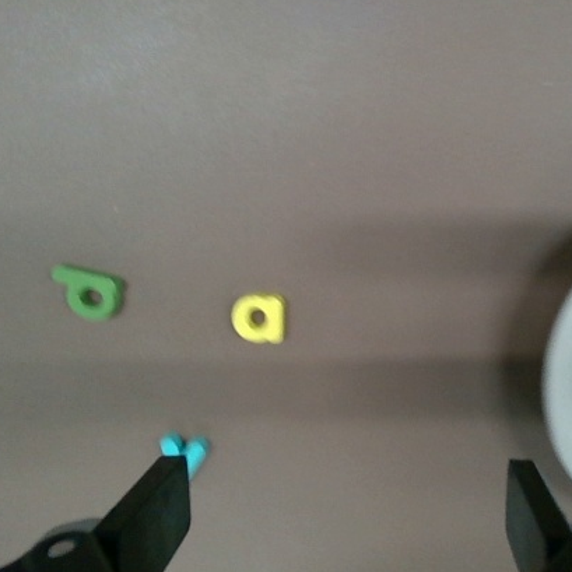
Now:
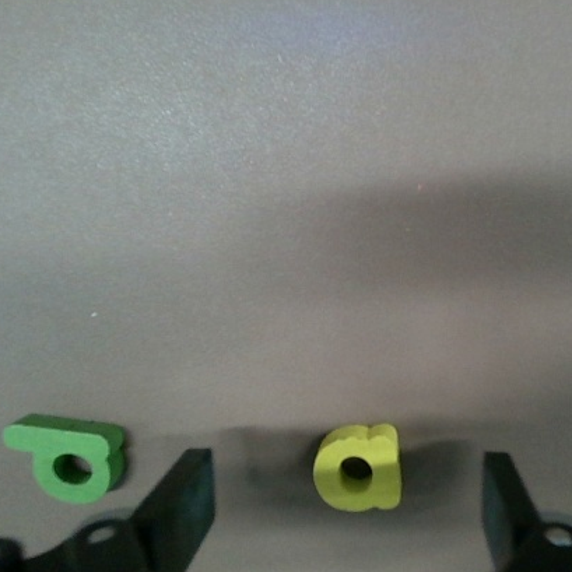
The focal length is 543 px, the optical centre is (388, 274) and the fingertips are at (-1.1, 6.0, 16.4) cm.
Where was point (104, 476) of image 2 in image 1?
[109, 303]
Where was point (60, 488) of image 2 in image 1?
[82, 309]
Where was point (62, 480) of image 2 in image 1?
[83, 303]
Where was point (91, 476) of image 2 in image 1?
[102, 303]
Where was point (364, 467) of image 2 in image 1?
[262, 315]
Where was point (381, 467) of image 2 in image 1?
[273, 317]
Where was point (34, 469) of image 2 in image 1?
[67, 293]
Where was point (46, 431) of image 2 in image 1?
[77, 272]
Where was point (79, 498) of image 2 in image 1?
[92, 316]
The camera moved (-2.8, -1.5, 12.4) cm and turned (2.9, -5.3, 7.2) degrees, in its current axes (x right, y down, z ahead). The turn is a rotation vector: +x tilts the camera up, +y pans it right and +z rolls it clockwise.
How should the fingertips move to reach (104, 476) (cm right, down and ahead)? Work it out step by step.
Same point in image 1: (109, 303)
Lens distortion: small
Without the rotation = (109, 303) rotated by (-2.9, 5.3, -7.2) degrees = (176, 359)
Disparity in y = 359 - 476 = -117 px
Pixels from centre = 359 - 274 = 85 px
Depth = (focal length * move down - pixels from centre * move ahead) / disparity = (543 * (-1.5) - 85 * 12.4) / (-117) = (-814.5 - 1054) / (-117) = -1868.5 / (-117) = 16.0 cm
Right of the camera = (x - centre x) * depth / focal length = (104 - 388) * 16.0 / 543 = -8.4 cm
Down from the camera = (y - centre y) * depth / focal length = (476 - 274) * 16.0 / 543 = 6.0 cm
Offset = (right, down, depth) - fingertips = (-8.4, 6.0, 16.0) - (-1.1, 6.0, 16.4) = (-7.3, 0.0, -0.4) cm
Between the fingers? no
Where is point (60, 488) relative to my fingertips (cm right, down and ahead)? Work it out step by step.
Same point in image 1: (82, 309)
Lens distortion: small
Without the rotation = (82, 309) rotated by (-2.9, 5.3, -7.2) degrees = (151, 368)
Disparity in y = 368 - 488 = -120 px
Pixels from centre = 368 - 274 = 94 px
Depth = (focal length * move down - pixels from centre * move ahead) / disparity = (543 * (-1.5) - 94 * 12.4) / (-120) = (-814.5 - 1165.6) / (-120) = -1980.1 / (-120) = 16.5 cm
Right of the camera ~ -10.1 cm
Down from the camera ~ 6.6 cm
Offset = (right, down, depth) - fingertips = (-10.1, 6.6, 16.5) - (-1.1, 6.0, 16.4) = (-9.0, 0.6, 0.1) cm
Between the fingers? no
